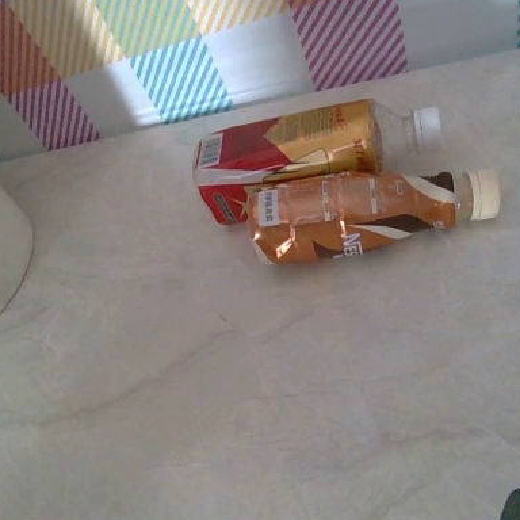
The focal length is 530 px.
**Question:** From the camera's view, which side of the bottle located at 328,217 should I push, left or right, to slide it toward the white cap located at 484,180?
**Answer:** left

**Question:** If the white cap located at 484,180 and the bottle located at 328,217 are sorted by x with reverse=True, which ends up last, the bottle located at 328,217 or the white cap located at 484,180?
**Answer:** the bottle

